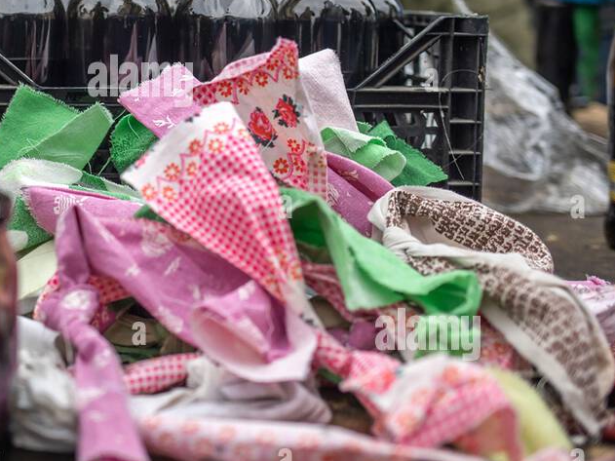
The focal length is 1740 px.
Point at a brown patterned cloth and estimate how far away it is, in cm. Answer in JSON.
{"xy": [507, 288], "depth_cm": 86.0}
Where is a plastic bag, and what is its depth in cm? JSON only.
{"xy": [533, 142], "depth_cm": 142.1}
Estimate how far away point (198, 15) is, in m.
1.10
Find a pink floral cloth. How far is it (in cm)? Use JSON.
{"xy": [224, 200], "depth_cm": 87.5}
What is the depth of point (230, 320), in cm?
84.0
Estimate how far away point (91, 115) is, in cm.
102.2
